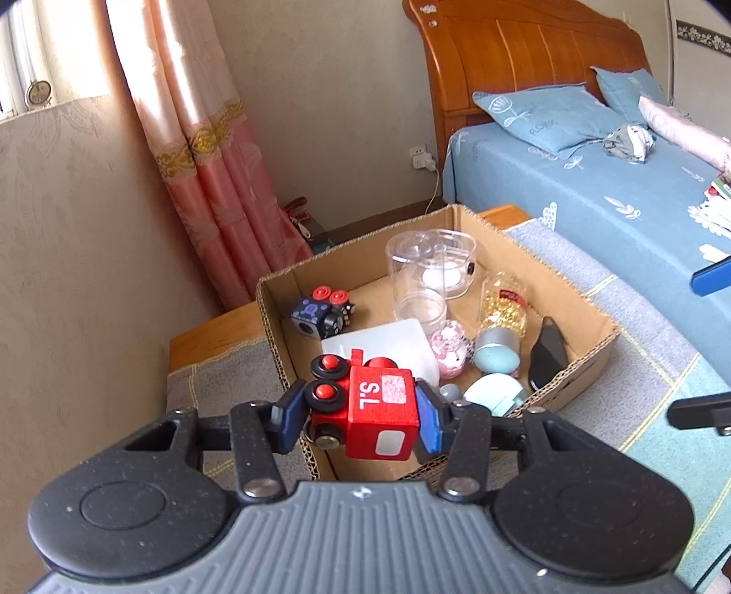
When the red wooden toy train at pixel (366, 411) and the spot at pixel (468, 303) are compared by camera distance, the farther is the spot at pixel (468, 303).
In camera coordinates, the spot at pixel (605, 322) has a depth of 0.226 meters.
The segment joining the spot at pixel (468, 303) and the red wooden toy train at pixel (366, 411) has a length of 0.250 meters.
Looking through the camera, the spot at pixel (256, 231) is about 0.730 meters away.
In the real scene, the spot at pixel (192, 359) and the spot at pixel (571, 289) are separated by 0.417 meters, point to point.
The depth at the spot at pixel (571, 289) is 0.256 meters.
